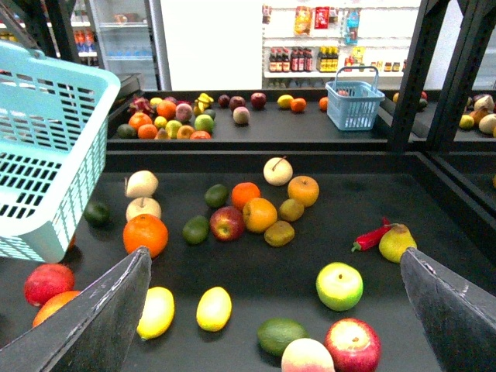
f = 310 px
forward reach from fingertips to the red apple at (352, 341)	203 mm
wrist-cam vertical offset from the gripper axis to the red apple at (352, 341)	Down: 350 mm
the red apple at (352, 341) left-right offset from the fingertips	Right: 145 mm
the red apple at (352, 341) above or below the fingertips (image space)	Below
